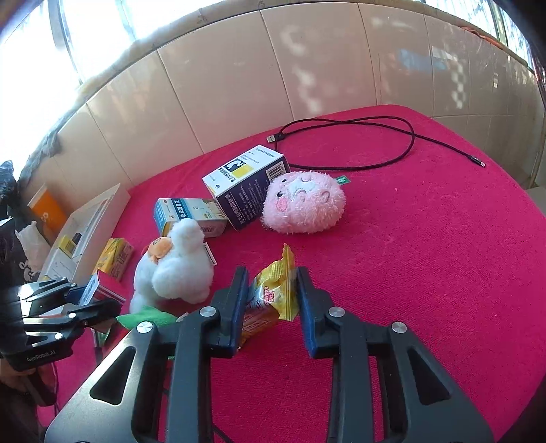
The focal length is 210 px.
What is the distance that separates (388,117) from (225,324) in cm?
36.8

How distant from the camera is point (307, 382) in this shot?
10.6 cm

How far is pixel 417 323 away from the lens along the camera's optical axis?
0.106 metres

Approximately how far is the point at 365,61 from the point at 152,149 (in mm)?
485

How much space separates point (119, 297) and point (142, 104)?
36.1 cm

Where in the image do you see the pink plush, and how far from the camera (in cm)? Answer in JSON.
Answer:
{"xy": [304, 206], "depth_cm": 16.4}

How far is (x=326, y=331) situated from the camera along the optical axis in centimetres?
7.1

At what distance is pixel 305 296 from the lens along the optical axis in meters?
0.089

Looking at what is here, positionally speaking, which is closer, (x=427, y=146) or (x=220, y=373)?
(x=220, y=373)

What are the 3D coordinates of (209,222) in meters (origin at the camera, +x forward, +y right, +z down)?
(0.204, -0.060, -0.001)

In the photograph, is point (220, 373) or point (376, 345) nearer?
point (376, 345)

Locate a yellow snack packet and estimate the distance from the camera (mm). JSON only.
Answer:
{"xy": [271, 294], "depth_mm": 93}

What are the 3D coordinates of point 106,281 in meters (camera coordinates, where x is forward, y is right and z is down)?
(0.145, -0.150, 0.053)

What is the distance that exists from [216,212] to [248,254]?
0.191ft

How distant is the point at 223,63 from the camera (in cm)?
29.2

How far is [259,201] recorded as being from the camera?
0.215m

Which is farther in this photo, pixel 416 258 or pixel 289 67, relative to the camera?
pixel 289 67

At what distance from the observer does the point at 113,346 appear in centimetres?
15.4

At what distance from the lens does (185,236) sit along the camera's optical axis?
147 millimetres
